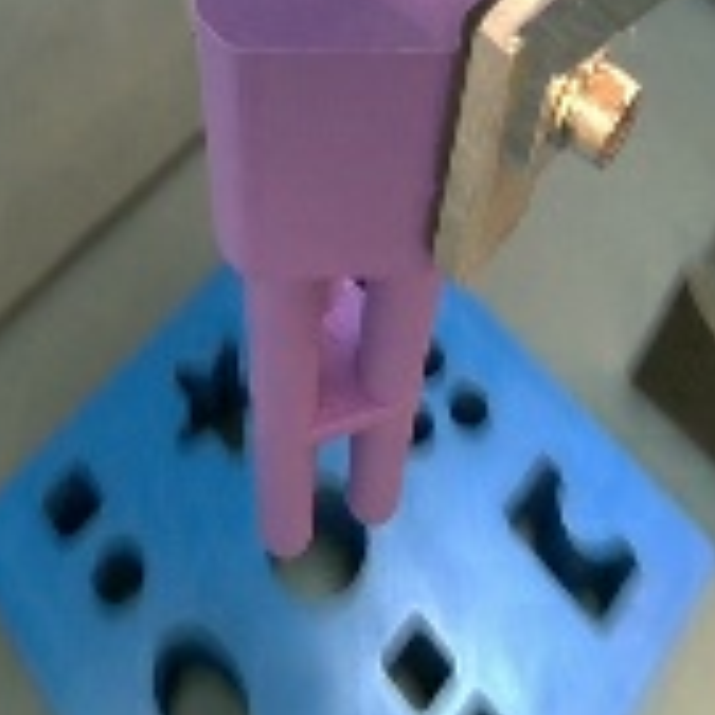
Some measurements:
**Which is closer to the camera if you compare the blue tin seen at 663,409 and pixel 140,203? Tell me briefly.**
No blue tin in view, so I can't say.

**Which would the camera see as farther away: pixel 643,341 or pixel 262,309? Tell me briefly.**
Pixel 643,341 is further away.

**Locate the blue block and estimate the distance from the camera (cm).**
368,627, 34.8 centimeters

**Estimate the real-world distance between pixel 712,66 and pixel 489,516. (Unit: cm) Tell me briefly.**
I'd say 32.1 centimeters.

